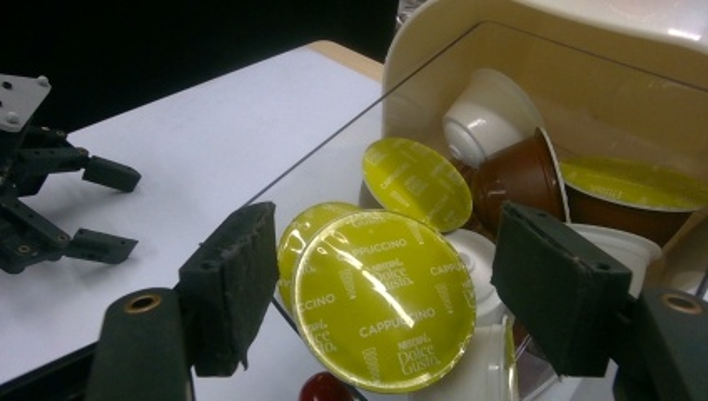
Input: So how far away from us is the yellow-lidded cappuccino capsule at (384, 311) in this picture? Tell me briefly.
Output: The yellow-lidded cappuccino capsule at (384, 311) sits 10.1 centimeters from the camera.
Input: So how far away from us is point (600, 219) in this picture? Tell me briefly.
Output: Point (600, 219) sits 13.4 centimeters from the camera.
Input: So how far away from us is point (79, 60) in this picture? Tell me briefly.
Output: Point (79, 60) sits 48.1 centimeters from the camera.
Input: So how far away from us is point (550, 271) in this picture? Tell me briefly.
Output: Point (550, 271) sits 7.4 centimeters from the camera.
